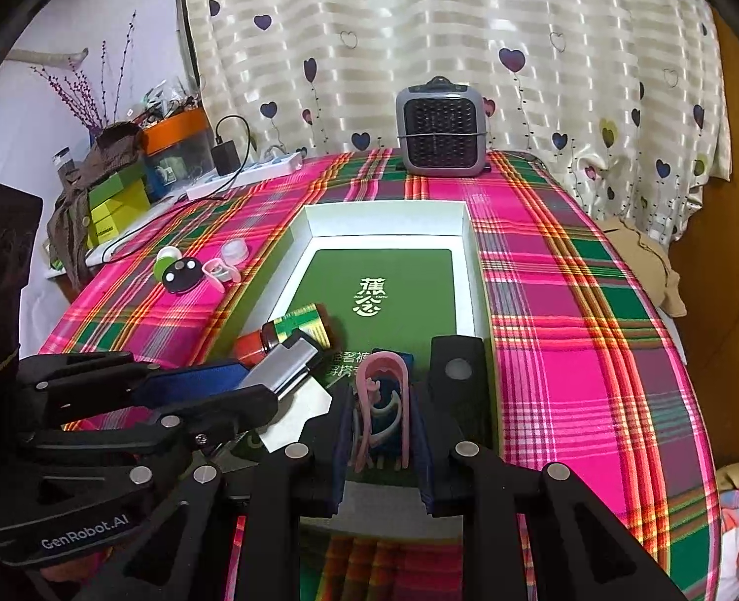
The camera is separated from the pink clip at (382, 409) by 121 mm.
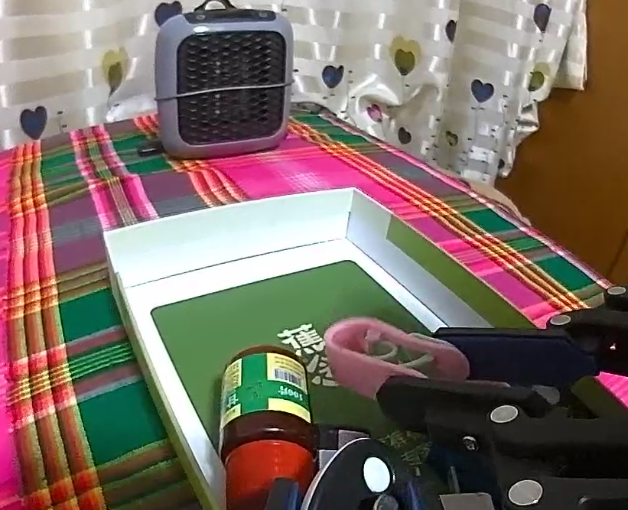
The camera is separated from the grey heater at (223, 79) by 373 mm.
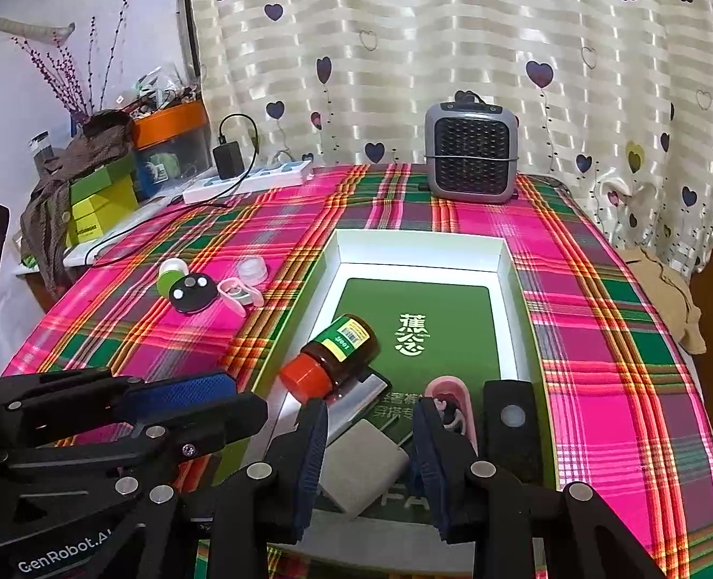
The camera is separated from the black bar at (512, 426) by 134 mm.
